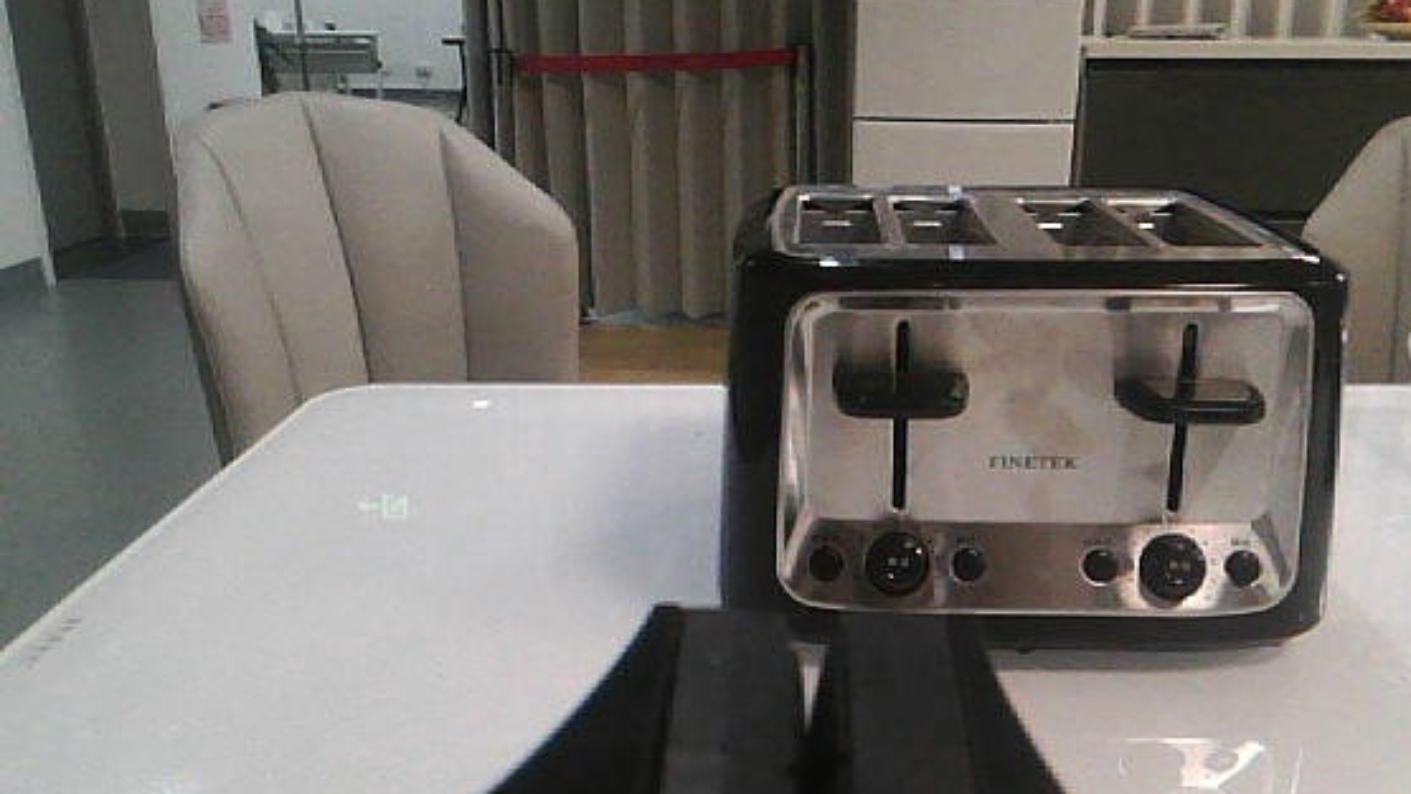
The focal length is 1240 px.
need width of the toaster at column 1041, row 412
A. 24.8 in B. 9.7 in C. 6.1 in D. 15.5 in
B
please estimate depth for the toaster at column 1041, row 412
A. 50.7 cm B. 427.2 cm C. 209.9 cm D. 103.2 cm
A
